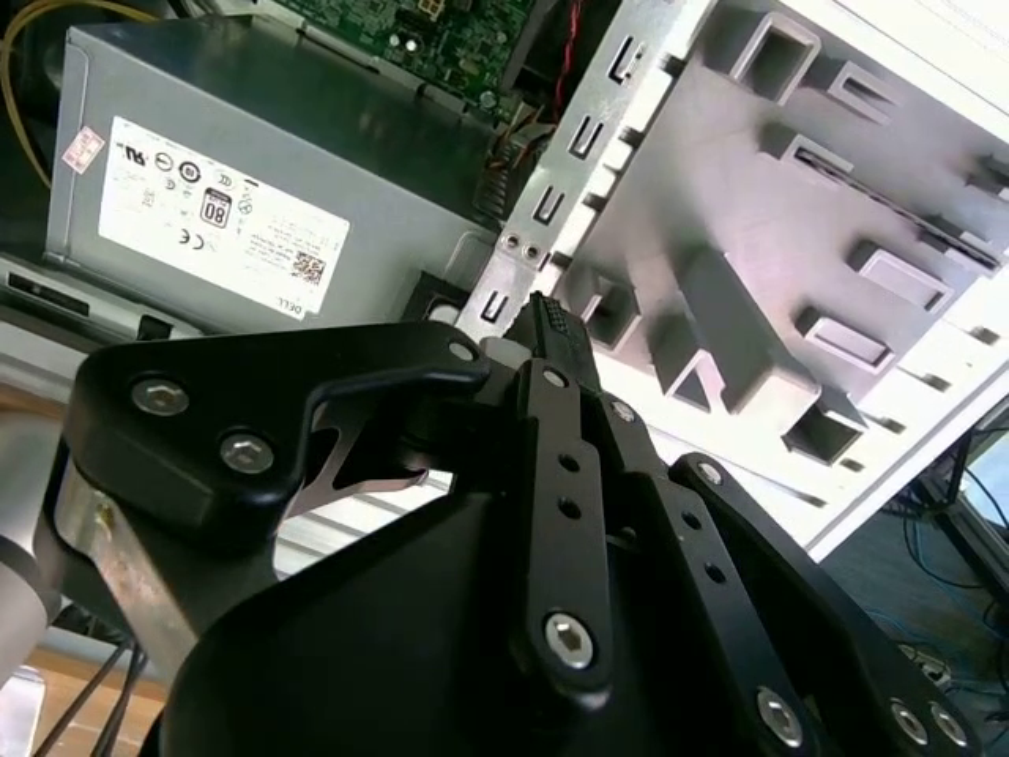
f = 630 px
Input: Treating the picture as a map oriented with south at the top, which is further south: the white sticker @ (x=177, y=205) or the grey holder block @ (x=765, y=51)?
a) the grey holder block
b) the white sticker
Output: a) the grey holder block
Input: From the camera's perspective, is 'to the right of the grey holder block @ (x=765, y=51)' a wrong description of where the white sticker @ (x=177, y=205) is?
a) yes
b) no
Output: a) yes
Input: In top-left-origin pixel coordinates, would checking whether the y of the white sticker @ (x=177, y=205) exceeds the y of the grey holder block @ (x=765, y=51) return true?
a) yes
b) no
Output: a) yes
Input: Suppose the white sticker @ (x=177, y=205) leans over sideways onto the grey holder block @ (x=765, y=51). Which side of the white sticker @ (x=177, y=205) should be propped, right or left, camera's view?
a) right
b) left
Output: a) right
